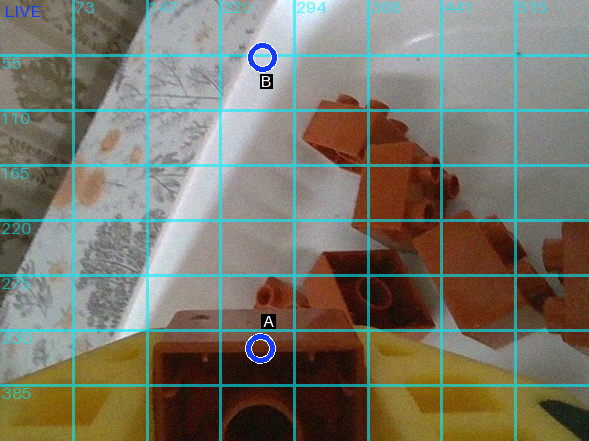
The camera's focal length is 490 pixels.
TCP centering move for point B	right 0 centimetres; up 3 centimetres
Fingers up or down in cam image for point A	up
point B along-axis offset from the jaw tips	13 centimetres
